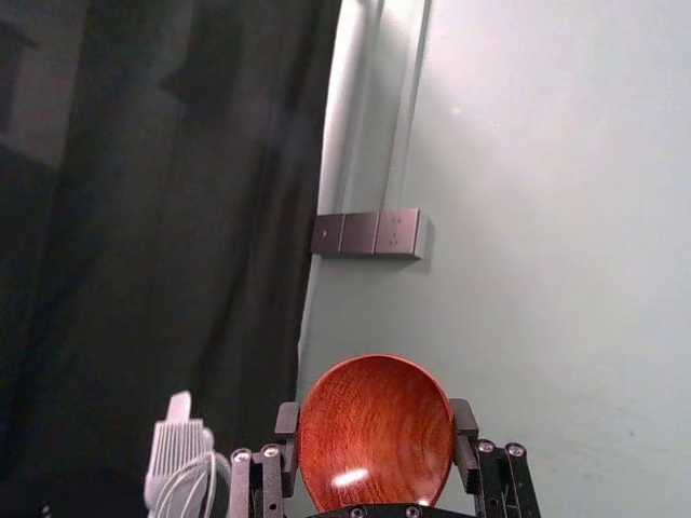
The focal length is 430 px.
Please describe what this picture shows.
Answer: A robotic gripper holds a reddish-brown wooden bowl in front of a pale wall with a dark panel of switches or sockets, beside a black curtain and a white object with a coiled cable.
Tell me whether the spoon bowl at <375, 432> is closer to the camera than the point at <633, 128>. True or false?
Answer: True.
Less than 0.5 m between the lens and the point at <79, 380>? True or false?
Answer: False.
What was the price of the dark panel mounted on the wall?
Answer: The photo cannot show that.
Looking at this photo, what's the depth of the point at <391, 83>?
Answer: Estimated at 0.940 m.
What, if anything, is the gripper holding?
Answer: A reddish-brown wooden bowl.
